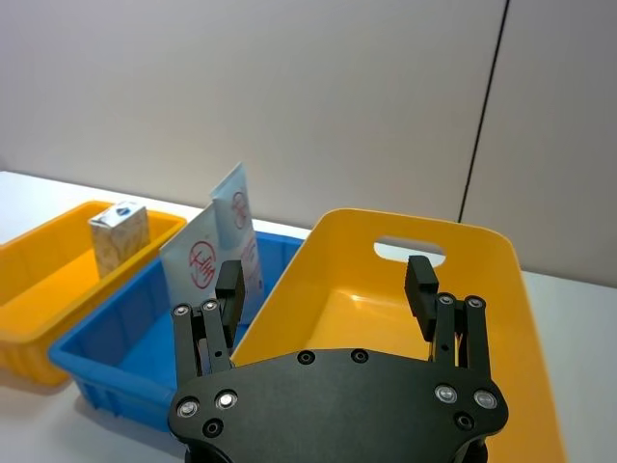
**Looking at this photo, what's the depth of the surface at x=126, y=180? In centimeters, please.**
71.5 cm

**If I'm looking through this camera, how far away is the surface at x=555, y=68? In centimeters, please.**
40.5 cm

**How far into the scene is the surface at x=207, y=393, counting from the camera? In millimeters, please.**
114 mm

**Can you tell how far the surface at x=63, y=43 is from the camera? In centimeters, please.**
60.4 cm

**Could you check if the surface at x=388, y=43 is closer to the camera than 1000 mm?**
Yes

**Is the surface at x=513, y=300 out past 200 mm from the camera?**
Yes

